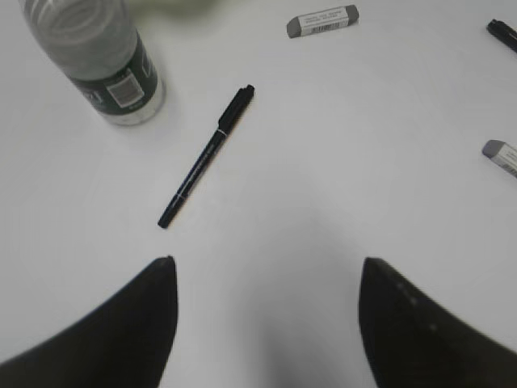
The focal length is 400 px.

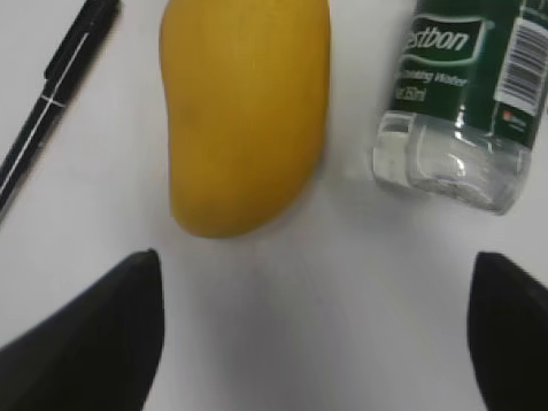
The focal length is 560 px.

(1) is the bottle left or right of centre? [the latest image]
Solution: Right.
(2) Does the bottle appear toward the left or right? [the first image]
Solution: Left.
